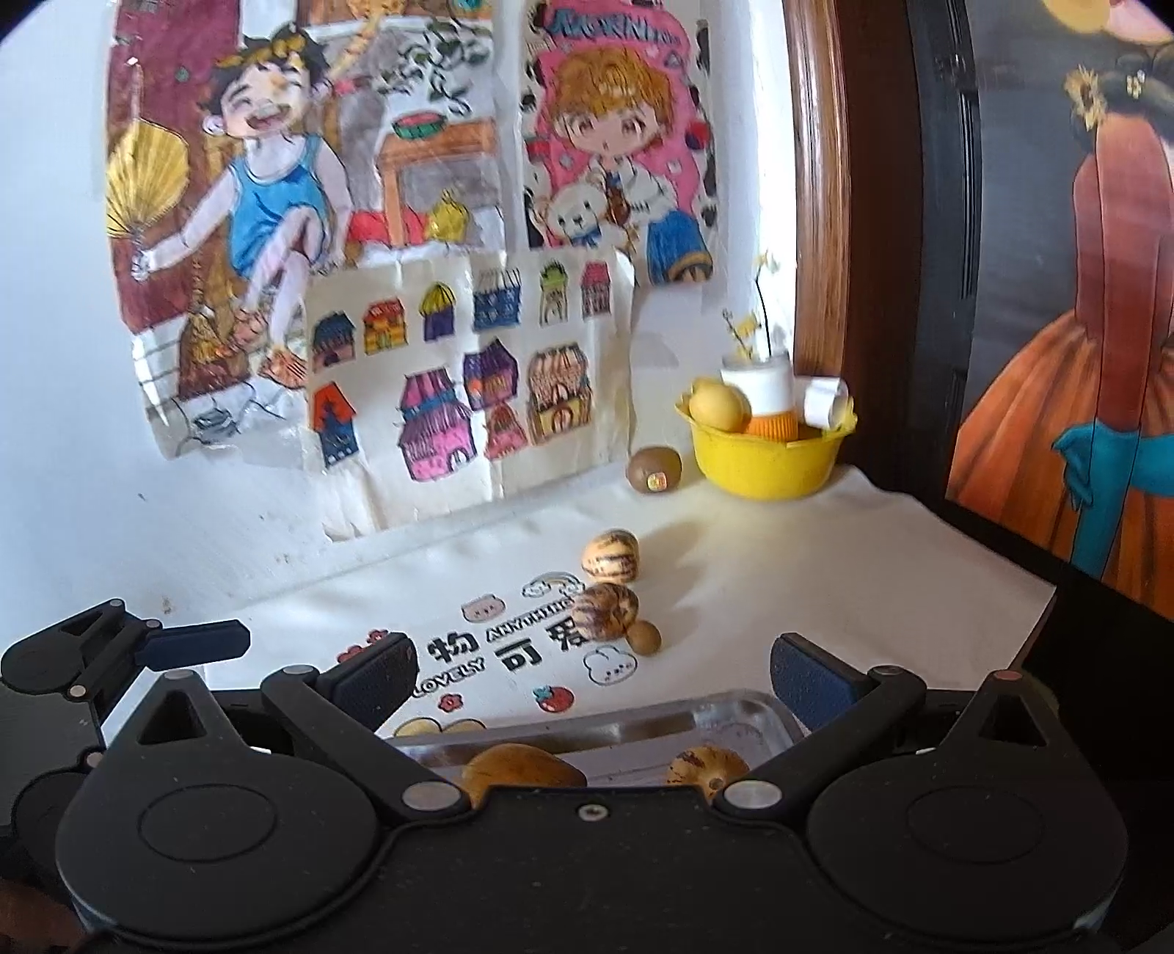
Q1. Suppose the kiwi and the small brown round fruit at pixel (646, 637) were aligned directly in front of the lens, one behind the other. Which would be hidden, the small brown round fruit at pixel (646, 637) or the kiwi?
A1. the kiwi

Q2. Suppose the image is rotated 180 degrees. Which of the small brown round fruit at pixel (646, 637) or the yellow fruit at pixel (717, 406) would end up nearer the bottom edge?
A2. the yellow fruit

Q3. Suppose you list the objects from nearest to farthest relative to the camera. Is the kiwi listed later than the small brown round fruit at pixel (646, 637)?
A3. yes

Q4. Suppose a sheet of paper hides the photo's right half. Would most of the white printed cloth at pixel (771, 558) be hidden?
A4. yes

